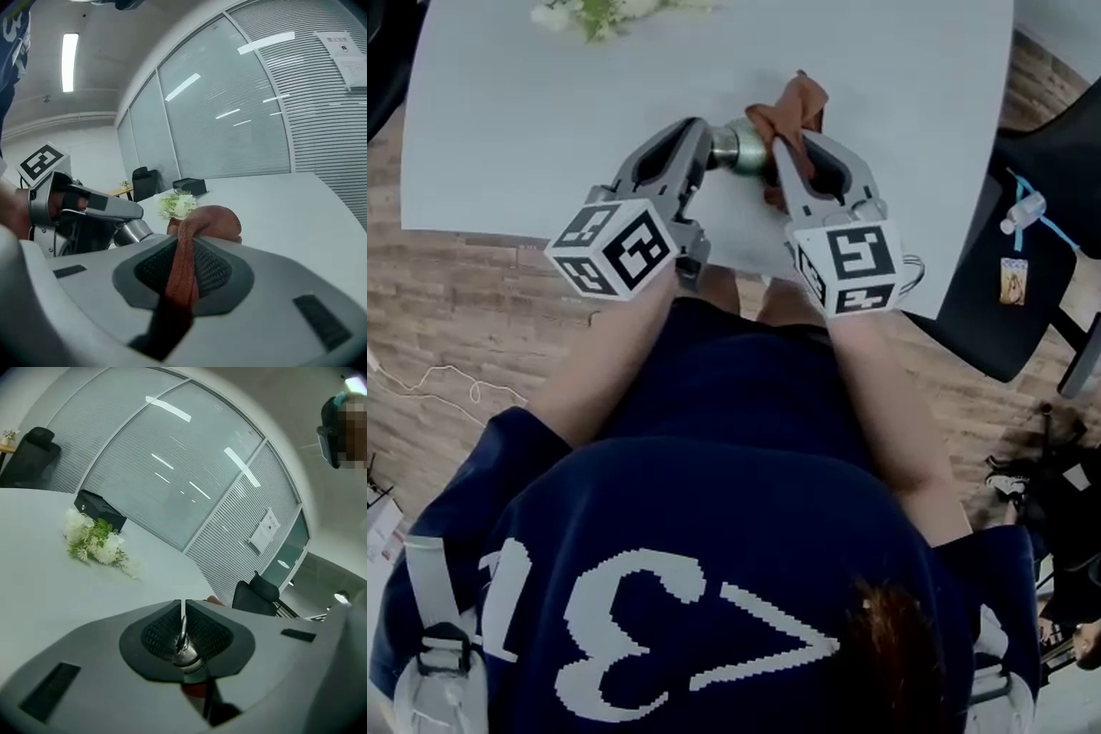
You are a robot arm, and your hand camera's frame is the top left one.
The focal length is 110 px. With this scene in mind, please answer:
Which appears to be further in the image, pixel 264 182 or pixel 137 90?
pixel 137 90

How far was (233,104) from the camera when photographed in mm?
682

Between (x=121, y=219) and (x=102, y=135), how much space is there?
11.447ft

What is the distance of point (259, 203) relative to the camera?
32.6 cm

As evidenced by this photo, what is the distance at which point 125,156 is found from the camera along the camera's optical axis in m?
2.595

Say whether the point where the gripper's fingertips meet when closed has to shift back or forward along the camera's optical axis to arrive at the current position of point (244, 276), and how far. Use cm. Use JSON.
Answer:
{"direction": "back", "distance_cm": 6.8}

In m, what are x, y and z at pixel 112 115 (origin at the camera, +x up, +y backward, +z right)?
(1.833, -2.336, -1.928)

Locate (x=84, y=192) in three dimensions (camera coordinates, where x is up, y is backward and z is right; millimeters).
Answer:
(-11, -106, -119)

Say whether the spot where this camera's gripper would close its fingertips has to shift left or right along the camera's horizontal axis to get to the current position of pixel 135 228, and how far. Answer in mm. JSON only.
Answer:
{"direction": "left", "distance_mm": 60}

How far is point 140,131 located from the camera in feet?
5.693

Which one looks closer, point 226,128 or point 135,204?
point 135,204

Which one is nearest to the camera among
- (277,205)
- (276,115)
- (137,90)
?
(277,205)

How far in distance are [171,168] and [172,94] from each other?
0.898 metres

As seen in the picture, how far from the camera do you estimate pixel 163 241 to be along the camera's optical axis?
9.0 centimetres

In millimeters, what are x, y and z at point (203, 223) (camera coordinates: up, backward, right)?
(-44, -113, 21)

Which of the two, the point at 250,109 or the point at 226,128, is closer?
the point at 250,109

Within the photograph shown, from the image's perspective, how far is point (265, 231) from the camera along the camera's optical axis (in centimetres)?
20.2

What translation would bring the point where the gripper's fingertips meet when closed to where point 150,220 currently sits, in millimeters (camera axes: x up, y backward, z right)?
(-96, -300, -124)

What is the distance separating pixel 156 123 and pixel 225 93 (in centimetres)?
98.3

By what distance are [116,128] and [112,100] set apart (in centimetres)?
81.6

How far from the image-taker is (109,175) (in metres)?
2.589

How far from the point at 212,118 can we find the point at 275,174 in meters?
0.674

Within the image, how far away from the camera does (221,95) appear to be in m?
0.711

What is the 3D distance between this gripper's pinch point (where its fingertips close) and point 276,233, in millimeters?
232

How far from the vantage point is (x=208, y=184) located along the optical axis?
2.624 feet

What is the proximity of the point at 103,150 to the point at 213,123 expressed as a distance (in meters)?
2.961

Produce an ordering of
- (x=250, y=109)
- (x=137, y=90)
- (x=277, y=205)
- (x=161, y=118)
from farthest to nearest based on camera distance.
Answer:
(x=137, y=90) > (x=161, y=118) > (x=250, y=109) > (x=277, y=205)
